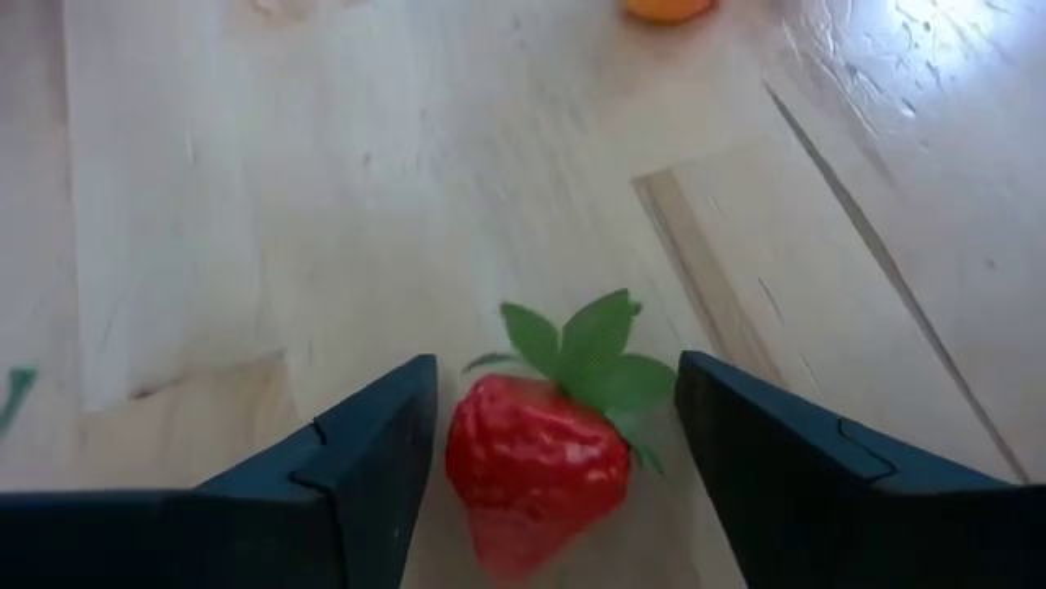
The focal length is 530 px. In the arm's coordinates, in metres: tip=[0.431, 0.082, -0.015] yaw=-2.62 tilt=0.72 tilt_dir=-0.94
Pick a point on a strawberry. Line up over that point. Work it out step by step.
Strawberry: at (540, 458)
Where the gripper would land: (572, 381)
Offset right in the picture: about -0.005 m
Offset up in the picture: about -0.017 m
Picture right, in the arm's axes = (cos(yaw), sin(yaw)) = (cos(-2.62), sin(-2.62)) = (-0.867, -0.498)
Picture up, in the arm's axes = (-sin(yaw), cos(yaw)) = (0.498, -0.867)
Move = offset right * picture right + offset up * picture up = -0.005 * (-0.867, -0.498) + (-0.017) * (0.498, -0.867) = (-0.004, 0.017) m
Goal = tip + move = (0.431, 0.082) + (-0.004, 0.017) = (0.427, 0.099) m
Distance to move = sqrt((-0.004)^2 + 0.017^2) = 0.017 m
Lined up to begin with (within 0.02 m)? 0.017 < 0.02, so yes
